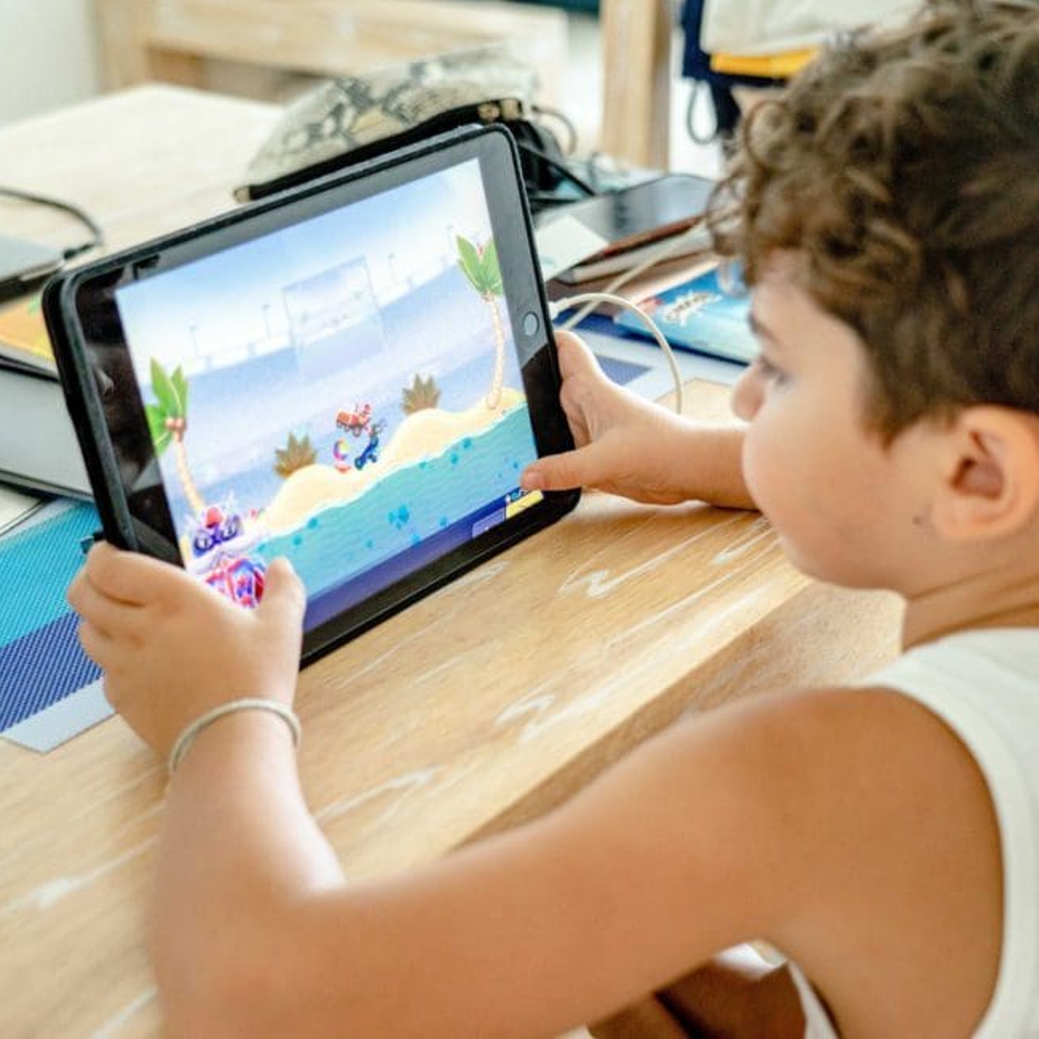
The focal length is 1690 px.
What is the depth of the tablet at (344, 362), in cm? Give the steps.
Endpoints: (92, 500), (553, 335)
Actual span ~ 24.6 cm
Span in the image = sqrt((553 - 92)**2 + (500 - 335)**2) = 490 px
Distance from the camera = focal length * actual span / span in the image = 1690 * 24.6 / 490 = 84.8 cm
